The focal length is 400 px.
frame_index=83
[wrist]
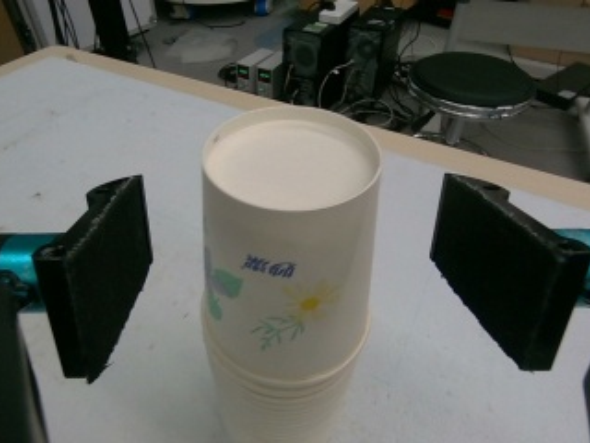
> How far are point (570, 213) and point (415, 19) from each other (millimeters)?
2562 millimetres.
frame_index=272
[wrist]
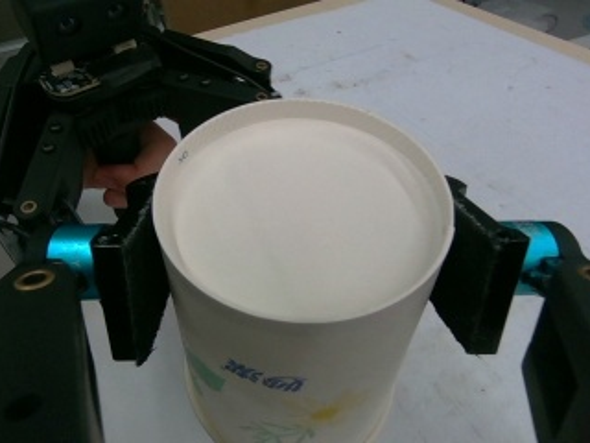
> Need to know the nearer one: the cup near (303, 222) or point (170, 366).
The cup near (303, 222).
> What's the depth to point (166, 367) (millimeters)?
210 millimetres.
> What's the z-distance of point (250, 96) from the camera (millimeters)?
169 millimetres.
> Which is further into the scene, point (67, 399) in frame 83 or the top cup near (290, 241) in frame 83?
Point (67, 399) in frame 83.
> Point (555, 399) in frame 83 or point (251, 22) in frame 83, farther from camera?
Point (251, 22) in frame 83.
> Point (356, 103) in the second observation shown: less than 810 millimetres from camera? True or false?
True.
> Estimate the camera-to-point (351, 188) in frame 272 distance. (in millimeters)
84 millimetres.
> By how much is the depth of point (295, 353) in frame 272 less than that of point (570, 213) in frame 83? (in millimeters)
318 millimetres.
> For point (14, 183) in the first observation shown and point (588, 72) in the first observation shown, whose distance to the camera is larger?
Point (588, 72) in the first observation shown.
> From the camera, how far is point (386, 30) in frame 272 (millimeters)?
498 millimetres.
